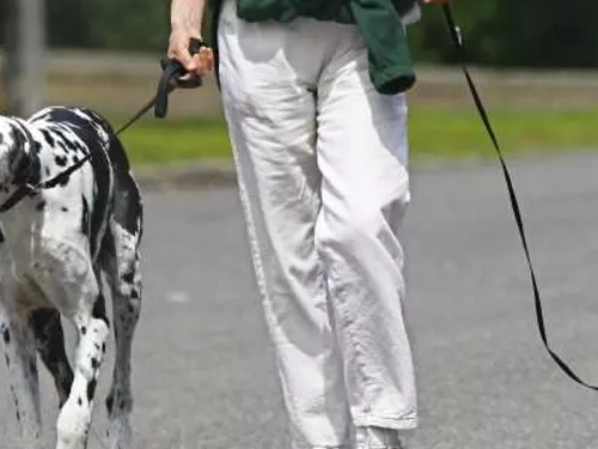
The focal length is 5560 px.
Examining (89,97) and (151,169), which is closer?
(151,169)

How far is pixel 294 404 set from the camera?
13.4m

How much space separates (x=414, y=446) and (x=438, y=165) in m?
35.3

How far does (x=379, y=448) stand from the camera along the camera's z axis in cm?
1312

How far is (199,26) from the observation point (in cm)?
1342

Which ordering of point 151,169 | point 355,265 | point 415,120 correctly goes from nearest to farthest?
point 355,265 < point 151,169 < point 415,120

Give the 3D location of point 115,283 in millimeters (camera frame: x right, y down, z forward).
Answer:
(-484, 155, 14659)

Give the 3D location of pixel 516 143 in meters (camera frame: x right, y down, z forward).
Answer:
(2.38, -0.89, 60.80)

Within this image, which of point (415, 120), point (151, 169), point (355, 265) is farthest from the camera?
point (415, 120)

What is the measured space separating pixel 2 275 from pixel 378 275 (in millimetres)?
1147

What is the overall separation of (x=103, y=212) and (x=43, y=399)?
564 cm

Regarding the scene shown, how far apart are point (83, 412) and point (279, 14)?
124 cm

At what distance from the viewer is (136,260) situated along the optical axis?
1473 cm

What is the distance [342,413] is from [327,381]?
3.6 inches

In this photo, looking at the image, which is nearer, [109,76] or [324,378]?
[324,378]

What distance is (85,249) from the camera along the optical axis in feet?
45.1

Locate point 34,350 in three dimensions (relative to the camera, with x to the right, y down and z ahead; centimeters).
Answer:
(-68, 32, 1427)

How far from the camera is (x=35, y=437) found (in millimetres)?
13948

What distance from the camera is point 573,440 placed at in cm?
1709

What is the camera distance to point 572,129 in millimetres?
66361

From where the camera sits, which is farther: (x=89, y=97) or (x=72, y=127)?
(x=89, y=97)

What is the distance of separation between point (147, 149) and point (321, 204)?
130 feet

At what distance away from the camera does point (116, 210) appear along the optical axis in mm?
14518
